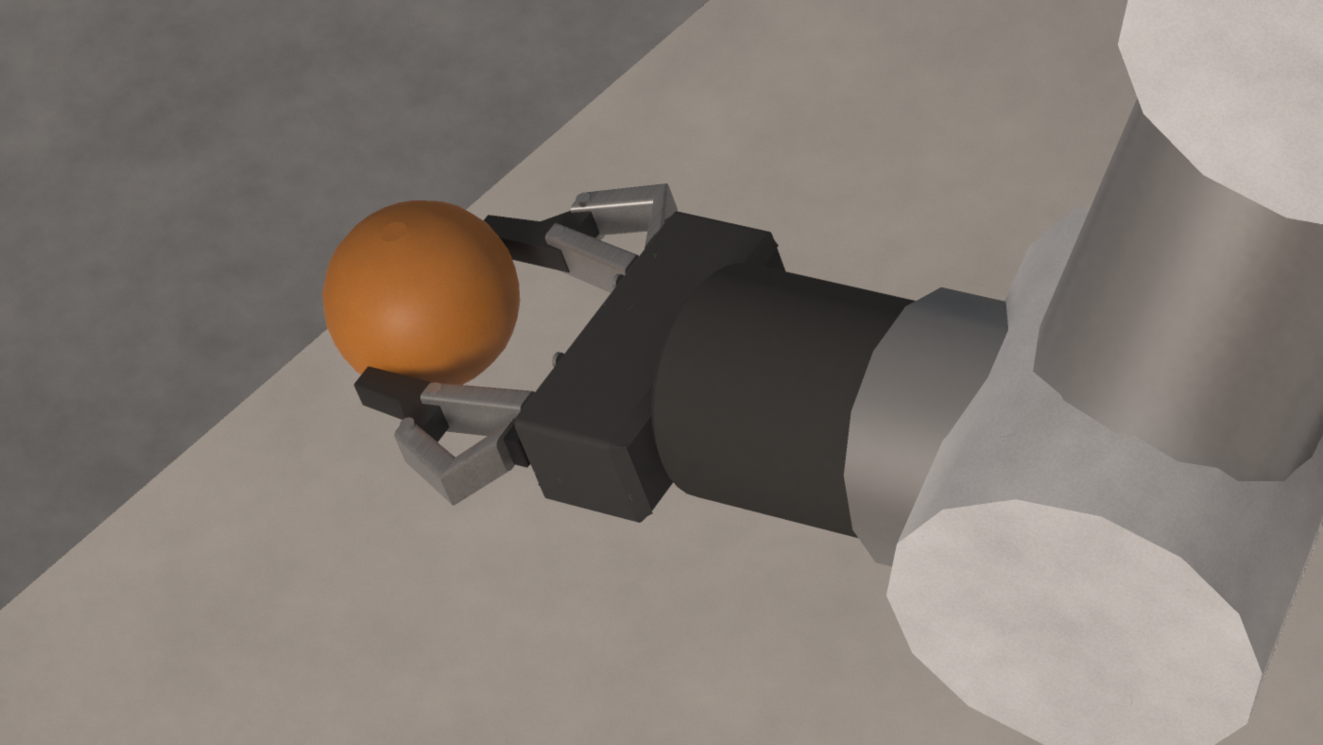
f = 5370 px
Give me the range from the camera to the surface at (1101, 449). Answer in meters.
Answer: 1.43 m
Camera distance of the surface at (500, 65)? Answer in meters.
Answer: 3.43 m
I want to know how far the surface at (1253, 26) is from the camera. Answer in meters.
Answer: 1.33 m
For this image, is the surface at (1216, 314) less than 3.5 m away from the camera? Return a boolean.
Answer: true
Please report the distance between the lens and the surface at (1208, 635). Answer in meters.
Answer: 1.44 m
Give me the direct distance from the surface at (1253, 26) to the surface at (541, 474). Answer in meters.
Answer: 0.32 m
How far apart, point to point, are the surface at (1208, 635) and the surface at (500, 65)? Answer in meters.
Answer: 2.02 m
need distance the surface at (1101, 449) to the surface at (1319, 455)
Answer in meters.
Answer: 0.07 m
